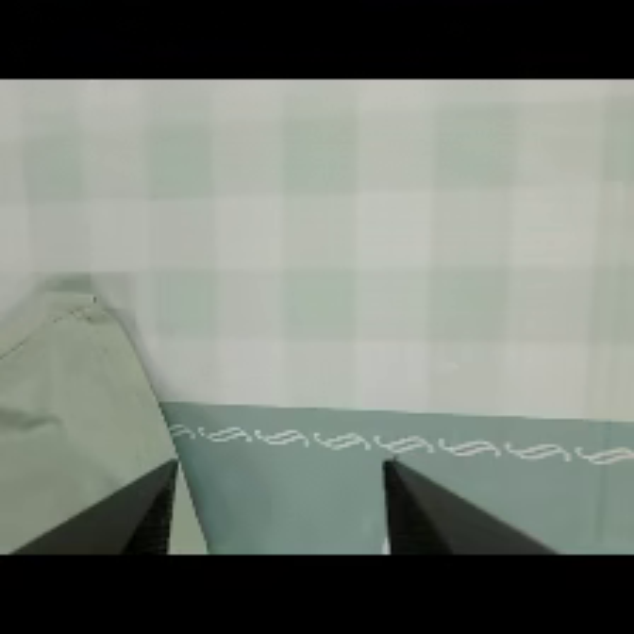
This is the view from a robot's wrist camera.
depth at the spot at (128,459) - 16.1in
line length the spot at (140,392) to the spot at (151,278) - 2.8in
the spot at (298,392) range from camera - 14.8in
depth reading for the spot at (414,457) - 14.4in
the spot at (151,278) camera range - 15.1in
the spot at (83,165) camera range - 15.1in
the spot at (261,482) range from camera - 15.4in
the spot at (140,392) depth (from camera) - 15.7in
